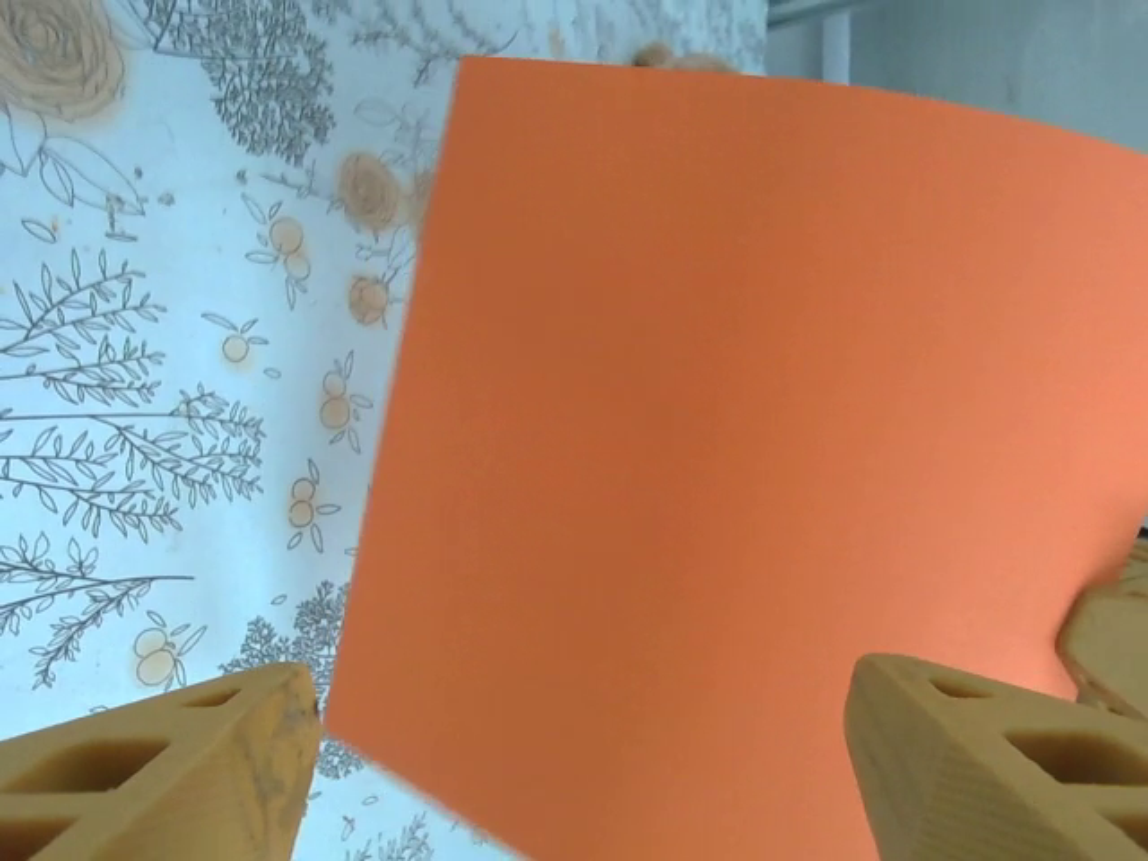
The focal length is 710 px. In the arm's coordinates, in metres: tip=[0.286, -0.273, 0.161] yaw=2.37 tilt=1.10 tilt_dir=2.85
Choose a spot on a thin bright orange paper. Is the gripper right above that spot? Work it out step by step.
Thin bright orange paper: pixel (766, 399)
Where the gripper would land: (45, 577)
Gap right in the picture ≈ 0.073 m
Gap up in the picture ≈ 0.040 m
Picture right, in the arm's axes = (cos(yaw), sin(yaw)) = (cos(2.37), sin(2.37)) = (-0.717, 0.697)
Picture up, in the arm's axes = (-sin(yaw), cos(yaw)) = (-0.697, -0.717)
Move = gap right * picture right + gap up * picture up = 0.073 * (-0.717, 0.697) + 0.040 * (-0.697, -0.717) = (-0.080, 0.022) m
New position = tip + move = (0.286, -0.273) + (-0.080, 0.022) = (0.206, -0.251) m
Length of the move = sqrt((-0.080)^2 + 0.022^2) = 0.083 m
Lined up (within 0.02 m)? 0.083 >= 0.02, so no
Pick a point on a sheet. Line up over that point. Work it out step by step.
Sheet: pixel (217, 171)
Where the gripper would land: (45, 577)
Gap right in the picture ≈ 0.047 m
Gap up in the picture ≈ 0.113 m
Picture right, in the arm's axes = (cos(yaw), sin(yaw)) = (cos(2.37), sin(2.37)) = (-0.717, 0.697)
Picture up, in the arm's axes = (-sin(yaw), cos(yaw)) = (-0.697, -0.717)
Move = gap right * picture right + gap up * picture up = 0.047 * (-0.717, 0.697) + 0.113 * (-0.697, -0.717) = (-0.112, -0.048) m
New position = tip + move = (0.286, -0.273) + (-0.112, -0.048) = (0.174, -0.321) m
Length of the move = sqrt((-0.112)^2 + (-0.048)^2) = 0.122 m
Lined up before the move (within 0.02 m)? 0.122 >= 0.02, so no
